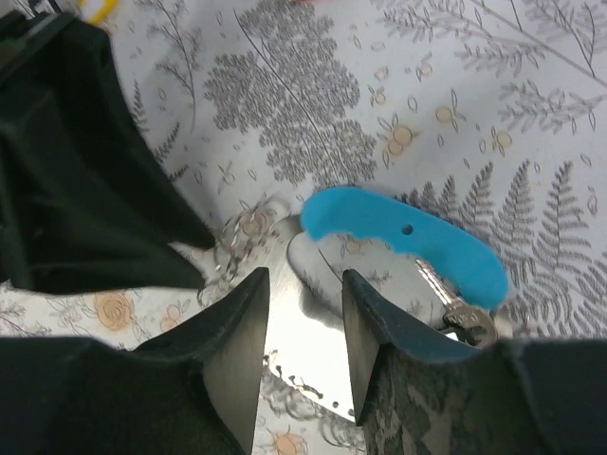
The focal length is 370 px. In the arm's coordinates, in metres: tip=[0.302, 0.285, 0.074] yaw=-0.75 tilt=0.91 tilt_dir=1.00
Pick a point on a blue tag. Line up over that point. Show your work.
Blue tag: at (357, 212)
Where the gripper would land: (331, 266)
Gap right in the picture ≈ 0.015 m
Gap up in the picture ≈ 0.031 m
Picture right, in the arm's axes = (cos(yaw), sin(yaw)) = (cos(-0.75), sin(-0.75)) = (0.732, -0.682)
Picture up, in the arm's axes = (-sin(yaw), cos(yaw)) = (0.682, 0.732)
Move = gap right × picture right + gap up × picture up = 0.015 × (0.732, -0.682) + 0.031 × (0.682, 0.732) = (0.032, 0.012) m
Target = tip + move = (0.302, 0.285) + (0.032, 0.012) = (0.334, 0.297) m
Length of the move = √(0.032² + 0.012²) = 0.034 m
Already lined up (within 0.02 m)? 0.034 ≥ 0.02, so no
